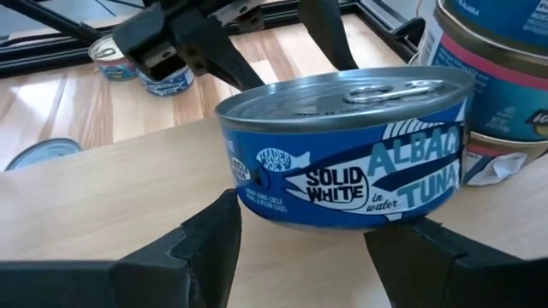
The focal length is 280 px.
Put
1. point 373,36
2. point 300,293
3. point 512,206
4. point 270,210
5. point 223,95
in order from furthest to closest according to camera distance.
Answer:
1. point 373,36
2. point 223,95
3. point 512,206
4. point 300,293
5. point 270,210

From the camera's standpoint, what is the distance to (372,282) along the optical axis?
13.3 centimetres

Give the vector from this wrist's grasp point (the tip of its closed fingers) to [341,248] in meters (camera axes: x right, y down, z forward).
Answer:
(0.022, 0.030, 0.034)

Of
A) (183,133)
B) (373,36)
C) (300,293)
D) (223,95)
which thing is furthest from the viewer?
(373,36)

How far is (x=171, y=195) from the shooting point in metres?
0.17

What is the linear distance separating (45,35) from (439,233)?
735 mm

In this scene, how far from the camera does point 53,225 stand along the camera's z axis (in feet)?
0.52

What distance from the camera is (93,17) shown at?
60.3 centimetres

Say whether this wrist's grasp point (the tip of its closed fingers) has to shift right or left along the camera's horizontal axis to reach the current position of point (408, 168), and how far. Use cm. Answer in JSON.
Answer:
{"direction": "right", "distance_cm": 2.4}

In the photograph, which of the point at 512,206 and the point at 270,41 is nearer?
the point at 512,206

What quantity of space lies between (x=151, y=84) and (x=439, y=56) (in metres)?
0.42

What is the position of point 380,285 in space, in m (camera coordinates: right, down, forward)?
(0.049, 0.062, 0.132)

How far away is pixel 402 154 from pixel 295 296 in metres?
0.09

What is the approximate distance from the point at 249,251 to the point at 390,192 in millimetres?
94

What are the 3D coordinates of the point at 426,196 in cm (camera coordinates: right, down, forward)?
(4.2, 1.2, 7.7)

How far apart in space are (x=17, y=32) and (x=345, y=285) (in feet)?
2.52

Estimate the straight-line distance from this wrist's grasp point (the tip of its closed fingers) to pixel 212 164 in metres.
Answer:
0.09

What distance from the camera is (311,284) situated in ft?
0.44

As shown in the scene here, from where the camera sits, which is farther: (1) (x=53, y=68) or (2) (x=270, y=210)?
(1) (x=53, y=68)

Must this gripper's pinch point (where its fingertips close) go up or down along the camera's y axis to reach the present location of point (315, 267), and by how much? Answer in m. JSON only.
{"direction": "down", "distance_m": 0.038}

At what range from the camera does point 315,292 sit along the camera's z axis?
0.13m

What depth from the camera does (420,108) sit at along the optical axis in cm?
6.8

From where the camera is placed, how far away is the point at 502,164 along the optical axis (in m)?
0.14

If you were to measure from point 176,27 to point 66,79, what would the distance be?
1.488 feet

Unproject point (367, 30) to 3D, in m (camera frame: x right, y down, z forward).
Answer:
(0.182, -0.252, 0.557)

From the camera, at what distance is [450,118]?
7.2 cm
